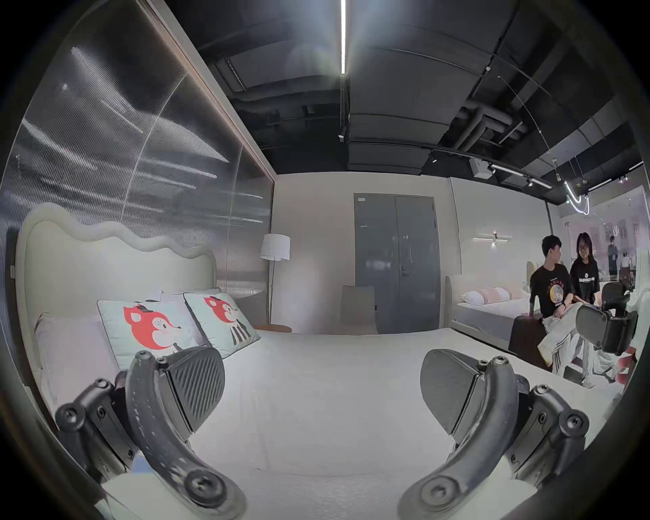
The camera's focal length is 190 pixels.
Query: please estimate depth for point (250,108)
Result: Roughly 232.1 cm from the viewpoint.
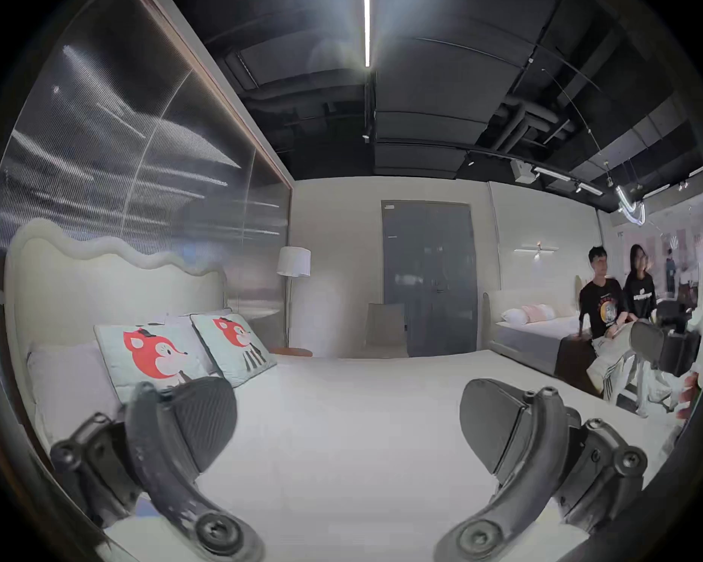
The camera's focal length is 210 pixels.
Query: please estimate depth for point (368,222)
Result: Roughly 301.2 cm from the viewpoint.
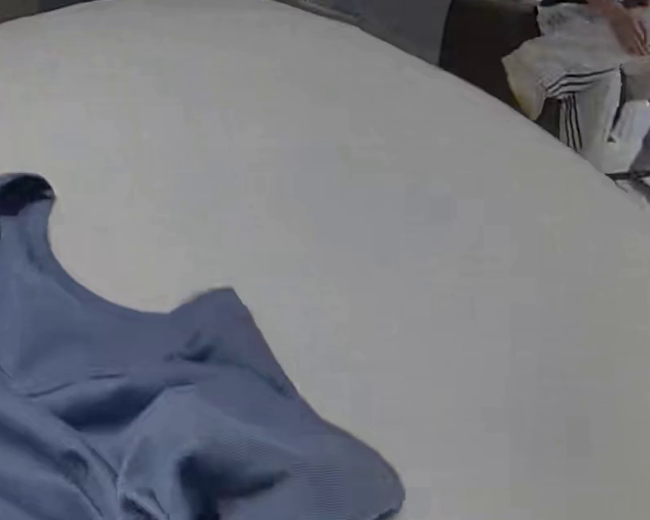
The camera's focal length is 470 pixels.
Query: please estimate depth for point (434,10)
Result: Roughly 164.4 cm from the viewpoint.
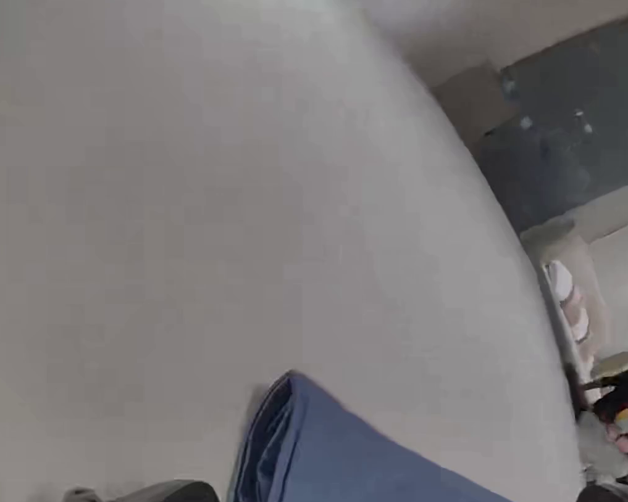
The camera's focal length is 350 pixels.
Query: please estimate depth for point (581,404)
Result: Roughly 146.4 cm from the viewpoint.
